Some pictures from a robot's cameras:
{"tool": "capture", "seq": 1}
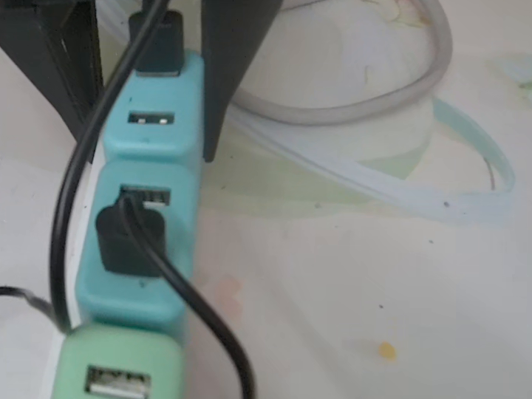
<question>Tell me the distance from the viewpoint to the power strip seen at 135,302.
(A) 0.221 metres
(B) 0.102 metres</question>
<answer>(B) 0.102 metres</answer>
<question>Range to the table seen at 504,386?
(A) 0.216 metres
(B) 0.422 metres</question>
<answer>(A) 0.216 metres</answer>
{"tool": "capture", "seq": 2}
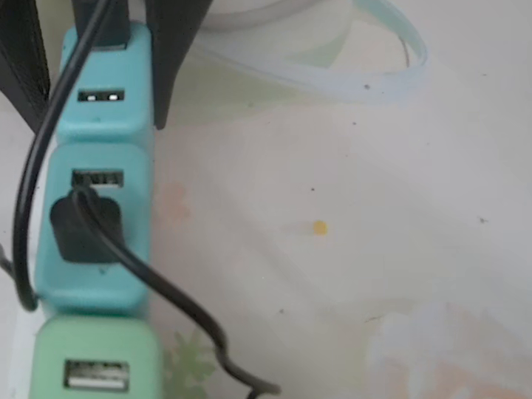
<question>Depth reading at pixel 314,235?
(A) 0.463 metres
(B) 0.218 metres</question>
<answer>(B) 0.218 metres</answer>
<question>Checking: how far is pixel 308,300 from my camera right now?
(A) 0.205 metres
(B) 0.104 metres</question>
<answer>(A) 0.205 metres</answer>
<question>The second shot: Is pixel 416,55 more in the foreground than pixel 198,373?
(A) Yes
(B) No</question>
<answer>(B) No</answer>
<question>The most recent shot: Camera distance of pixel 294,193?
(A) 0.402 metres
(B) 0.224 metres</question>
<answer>(B) 0.224 metres</answer>
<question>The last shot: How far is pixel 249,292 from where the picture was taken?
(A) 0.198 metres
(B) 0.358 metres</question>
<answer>(A) 0.198 metres</answer>
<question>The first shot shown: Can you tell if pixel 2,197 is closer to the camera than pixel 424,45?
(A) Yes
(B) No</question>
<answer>(A) Yes</answer>
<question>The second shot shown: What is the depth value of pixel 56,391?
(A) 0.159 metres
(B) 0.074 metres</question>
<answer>(B) 0.074 metres</answer>
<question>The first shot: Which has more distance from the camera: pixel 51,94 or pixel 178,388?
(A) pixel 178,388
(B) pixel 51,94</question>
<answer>(B) pixel 51,94</answer>
